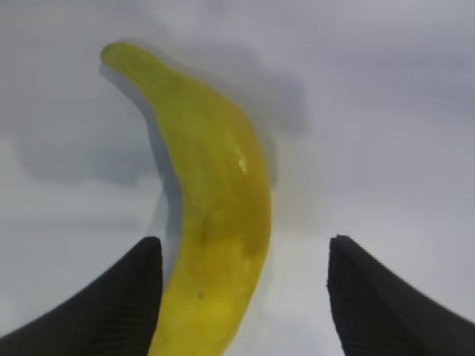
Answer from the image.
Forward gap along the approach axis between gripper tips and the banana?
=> About 2.4 centimeters.
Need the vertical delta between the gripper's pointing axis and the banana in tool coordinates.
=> 2.7 centimeters up.
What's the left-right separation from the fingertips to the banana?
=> 0.9 centimeters to the left.
